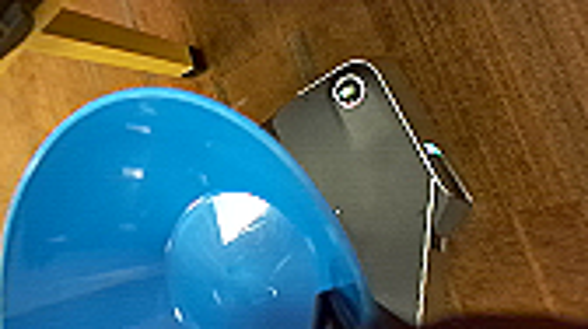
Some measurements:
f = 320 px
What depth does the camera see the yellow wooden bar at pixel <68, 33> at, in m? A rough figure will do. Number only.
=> 0.68
